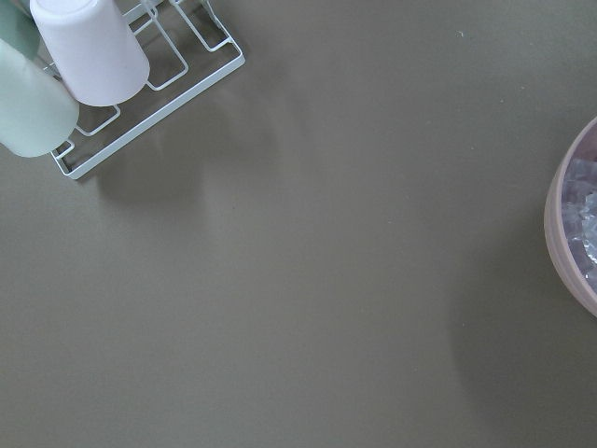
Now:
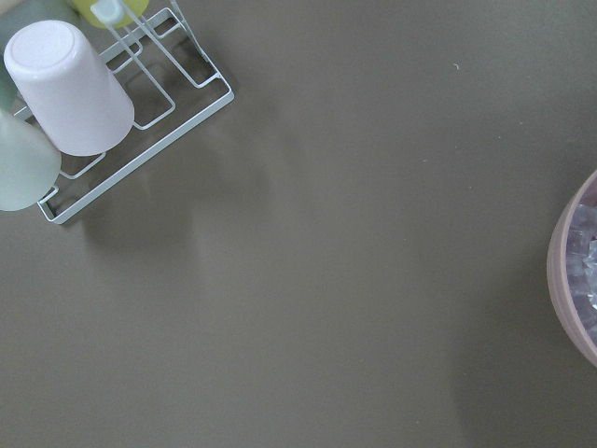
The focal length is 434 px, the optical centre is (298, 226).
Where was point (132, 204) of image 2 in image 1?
[145, 162]
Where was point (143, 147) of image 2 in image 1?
[156, 107]
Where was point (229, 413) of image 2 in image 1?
[233, 360]
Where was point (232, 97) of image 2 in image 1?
[243, 61]
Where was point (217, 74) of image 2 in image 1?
[229, 38]
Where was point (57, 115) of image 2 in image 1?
[77, 61]
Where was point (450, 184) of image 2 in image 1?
[452, 145]
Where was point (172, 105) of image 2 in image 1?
[185, 68]
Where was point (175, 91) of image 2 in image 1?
[189, 55]
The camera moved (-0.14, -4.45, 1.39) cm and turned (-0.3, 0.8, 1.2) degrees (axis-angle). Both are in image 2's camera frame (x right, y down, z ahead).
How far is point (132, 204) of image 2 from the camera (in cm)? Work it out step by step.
Match in image 1: (145, 162)
Lens distortion: small
Without the rotation = (145, 162) rotated by (0.3, -0.8, -1.2) degrees = (137, 163)
Disparity in y = 163 − 204 = -41 px
Pixels from centre = 163 − 226 = -63 px
Depth = (focal length × move down − pixels from centre × move ahead) ÷ disparity = (434 × (-4.45) − (-63) × 1.39) ÷ (-41) = (-1931.3 − (-87.57)) ÷ (-41) = -1843.73 ÷ (-41) = 45.0 cm
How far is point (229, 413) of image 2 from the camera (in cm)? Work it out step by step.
Match in image 1: (233, 360)
Lens distortion: small
Without the rotation = (233, 360) rotated by (0.3, -0.8, -1.2) degrees = (230, 359)
Disparity in y = 359 − 413 = -54 px
Pixels from centre = 359 − 226 = 133 px
Depth = (focal length × move down − pixels from centre × move ahead) ÷ disparity = (434 × (-4.45) − 133 × 1.39) ÷ (-54) = (-1931.3 − 184.87) ÷ (-54) = -2116.17 ÷ (-54) = 39.2 cm
